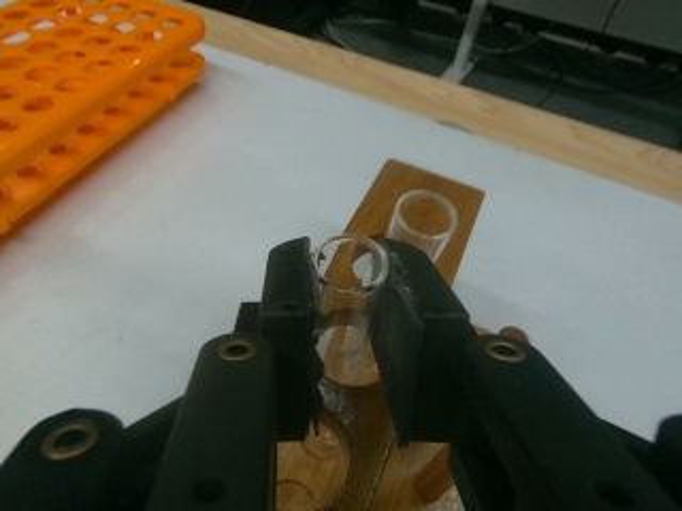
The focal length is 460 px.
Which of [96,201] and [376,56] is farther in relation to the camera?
[376,56]

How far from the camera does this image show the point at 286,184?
0.276 metres

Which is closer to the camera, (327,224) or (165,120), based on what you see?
(327,224)

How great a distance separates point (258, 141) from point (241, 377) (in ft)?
0.840

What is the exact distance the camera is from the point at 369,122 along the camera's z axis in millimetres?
326

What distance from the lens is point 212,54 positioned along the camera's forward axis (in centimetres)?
36.4

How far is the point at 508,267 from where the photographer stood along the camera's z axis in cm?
25.5

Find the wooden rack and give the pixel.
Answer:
[393, 188]

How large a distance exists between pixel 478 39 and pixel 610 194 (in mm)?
1732

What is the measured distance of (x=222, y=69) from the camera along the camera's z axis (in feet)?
1.150

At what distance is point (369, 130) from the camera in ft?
1.049

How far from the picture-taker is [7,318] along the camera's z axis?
19.7cm

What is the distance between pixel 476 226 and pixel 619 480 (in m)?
0.230

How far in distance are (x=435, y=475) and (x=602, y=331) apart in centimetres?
13.8

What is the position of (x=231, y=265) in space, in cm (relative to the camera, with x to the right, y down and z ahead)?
(-5.6, 0.5, 23.2)

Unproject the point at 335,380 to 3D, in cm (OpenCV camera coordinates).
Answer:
(-0.1, 2.4, 8.9)

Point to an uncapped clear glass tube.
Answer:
(352, 267)

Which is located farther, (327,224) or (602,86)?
(602,86)

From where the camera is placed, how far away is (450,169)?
0.302 metres
